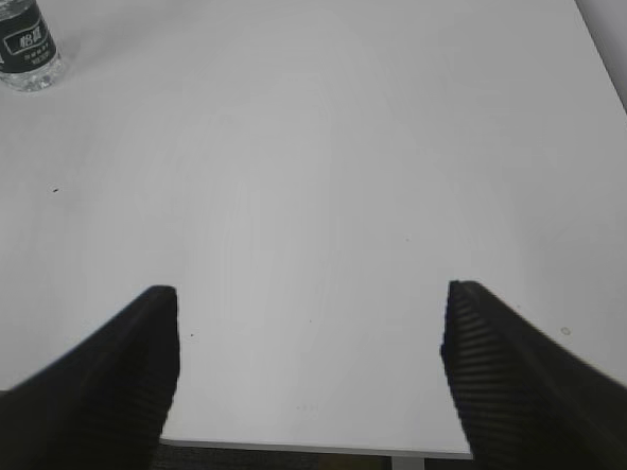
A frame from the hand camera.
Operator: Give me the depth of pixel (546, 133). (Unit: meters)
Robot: 0.478 m.
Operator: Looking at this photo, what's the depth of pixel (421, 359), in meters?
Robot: 0.357 m.
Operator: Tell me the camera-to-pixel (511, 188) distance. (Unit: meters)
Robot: 0.441 m.
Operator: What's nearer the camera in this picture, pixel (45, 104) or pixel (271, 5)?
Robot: Pixel (45, 104).
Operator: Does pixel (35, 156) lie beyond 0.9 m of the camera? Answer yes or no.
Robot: No.
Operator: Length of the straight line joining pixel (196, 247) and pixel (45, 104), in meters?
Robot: 0.218 m.
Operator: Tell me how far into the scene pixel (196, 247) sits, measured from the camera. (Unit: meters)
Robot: 0.401 m.
